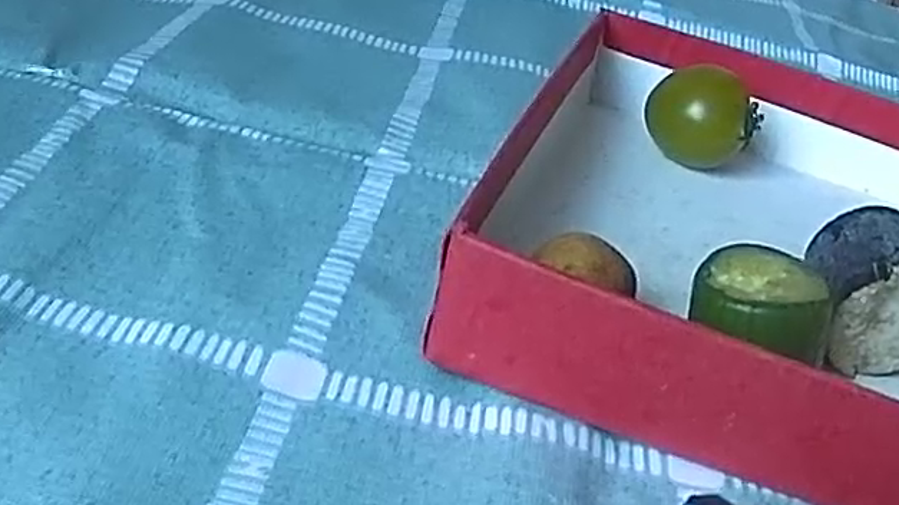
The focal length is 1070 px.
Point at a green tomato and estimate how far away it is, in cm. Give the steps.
Location: (704, 121)
Endpoints: (667, 74), (732, 155)
Size in pixels = √((732 - 667)² + (155 - 74)²) = 104 px
Physical size ≈ 3.3 cm
Depth = focal length · physical size / size in pixels = 1070 · 3.3 / 104 = 34.0 cm
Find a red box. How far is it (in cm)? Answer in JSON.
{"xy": [521, 327], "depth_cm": 21.8}
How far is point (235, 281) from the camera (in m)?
0.25
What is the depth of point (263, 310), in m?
0.25
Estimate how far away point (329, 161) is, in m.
0.32
